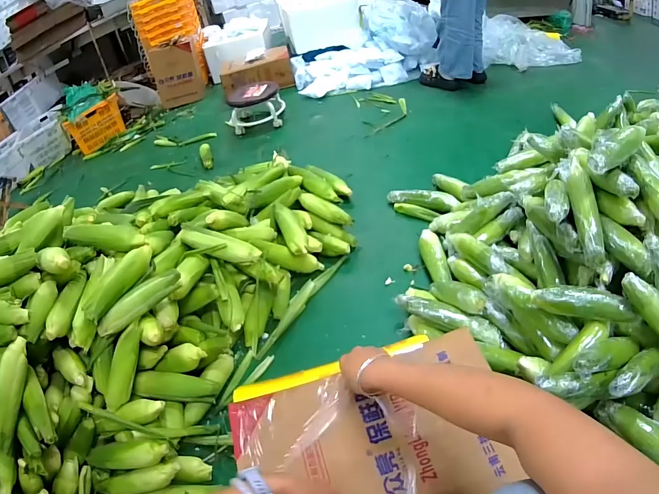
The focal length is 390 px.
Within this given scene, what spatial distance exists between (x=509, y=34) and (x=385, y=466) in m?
2.48

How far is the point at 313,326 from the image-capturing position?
0.95m

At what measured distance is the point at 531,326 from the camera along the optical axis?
27.52 inches

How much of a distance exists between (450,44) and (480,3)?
273 mm

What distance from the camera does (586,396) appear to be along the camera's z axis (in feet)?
1.61

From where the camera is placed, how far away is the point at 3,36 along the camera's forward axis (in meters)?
2.11

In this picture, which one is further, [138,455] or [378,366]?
[138,455]

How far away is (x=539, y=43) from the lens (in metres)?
2.03

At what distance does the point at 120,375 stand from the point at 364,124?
54.43 inches

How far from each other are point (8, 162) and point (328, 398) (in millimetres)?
2870

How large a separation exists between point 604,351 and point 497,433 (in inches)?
12.70

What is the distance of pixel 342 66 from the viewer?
2.05 m

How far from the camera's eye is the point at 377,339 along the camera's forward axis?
0.88 meters

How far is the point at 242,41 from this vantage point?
2.27 meters

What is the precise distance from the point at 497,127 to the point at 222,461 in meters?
1.59

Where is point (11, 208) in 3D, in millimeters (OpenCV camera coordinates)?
(-1920, -179, 1734)

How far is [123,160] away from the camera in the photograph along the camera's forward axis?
1931mm

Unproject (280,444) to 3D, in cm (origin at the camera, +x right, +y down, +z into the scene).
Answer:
(-7.2, 29.4, 51.6)

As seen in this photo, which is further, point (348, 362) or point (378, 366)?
point (348, 362)

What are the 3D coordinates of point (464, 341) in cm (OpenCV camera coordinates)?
(22.1, 15.9, 59.8)
